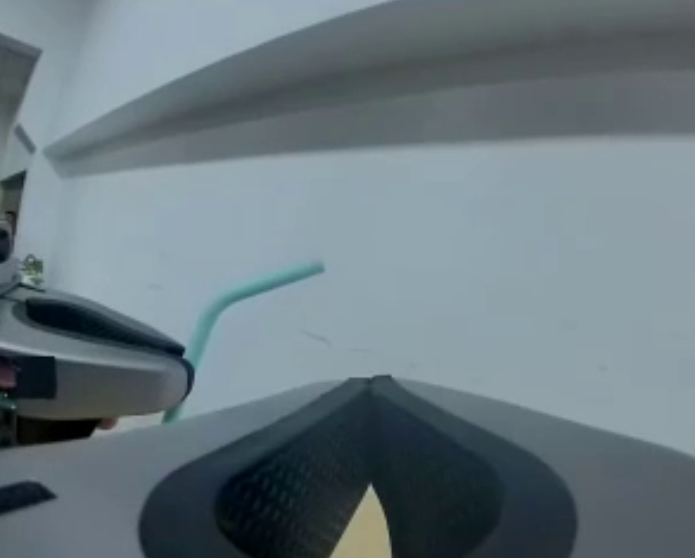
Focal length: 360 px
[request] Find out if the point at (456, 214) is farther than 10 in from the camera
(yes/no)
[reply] Yes.
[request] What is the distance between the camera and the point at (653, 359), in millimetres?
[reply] Approx. 344 mm.
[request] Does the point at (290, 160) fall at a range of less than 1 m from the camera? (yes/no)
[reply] Yes.
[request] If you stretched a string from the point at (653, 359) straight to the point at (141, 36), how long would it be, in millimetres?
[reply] Approx. 1425 mm.
